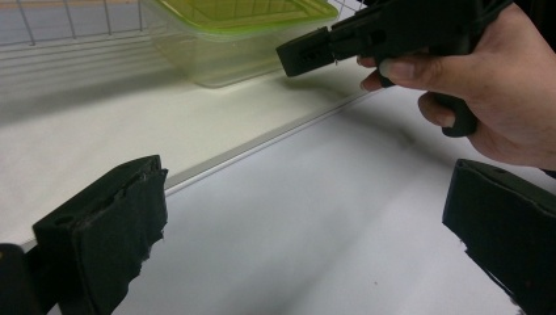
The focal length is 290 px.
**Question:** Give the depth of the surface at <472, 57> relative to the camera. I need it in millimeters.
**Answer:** Approx. 166 millimeters.

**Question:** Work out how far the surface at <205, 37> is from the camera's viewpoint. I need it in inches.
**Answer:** Approx. 6.8 inches.

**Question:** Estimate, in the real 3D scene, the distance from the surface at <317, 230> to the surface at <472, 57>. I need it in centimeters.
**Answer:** Approx. 13.7 centimeters.

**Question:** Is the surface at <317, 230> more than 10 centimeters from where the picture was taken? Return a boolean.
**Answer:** True

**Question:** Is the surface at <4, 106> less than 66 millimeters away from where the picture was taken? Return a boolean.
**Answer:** False

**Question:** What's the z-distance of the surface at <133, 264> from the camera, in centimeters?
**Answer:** Approx. 7.0 centimeters.

